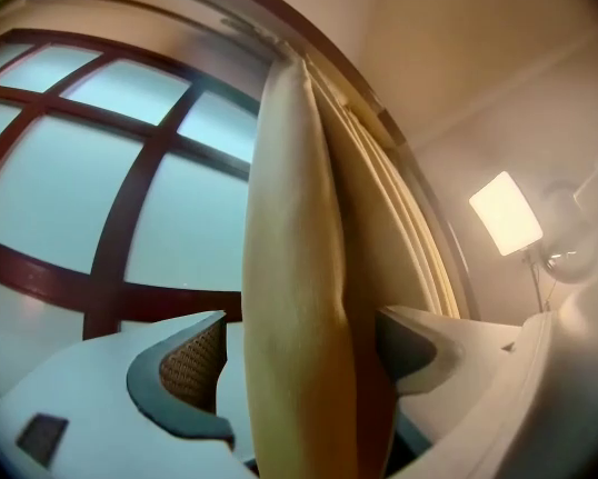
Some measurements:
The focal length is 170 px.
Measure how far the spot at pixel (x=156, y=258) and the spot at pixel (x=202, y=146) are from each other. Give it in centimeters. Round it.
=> ~22 centimeters.
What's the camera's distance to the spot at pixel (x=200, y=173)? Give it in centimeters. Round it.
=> ~24 centimeters.
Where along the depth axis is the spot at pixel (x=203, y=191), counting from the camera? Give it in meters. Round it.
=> ~0.24 meters.
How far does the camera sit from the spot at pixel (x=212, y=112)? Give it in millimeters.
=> ~301 millimeters.
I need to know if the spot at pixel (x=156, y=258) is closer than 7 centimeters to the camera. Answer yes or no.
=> No.
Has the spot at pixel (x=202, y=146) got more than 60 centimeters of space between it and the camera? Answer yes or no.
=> No.
